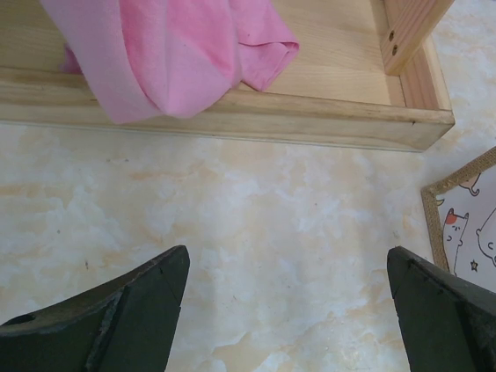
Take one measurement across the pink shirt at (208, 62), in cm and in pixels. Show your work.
Real size: about 20.7 cm
Edges: (66, 62), (289, 62)
Size in the image = 289 - 66 = 223 px
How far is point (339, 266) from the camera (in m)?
0.302
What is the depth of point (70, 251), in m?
0.258
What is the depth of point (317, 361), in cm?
27.0
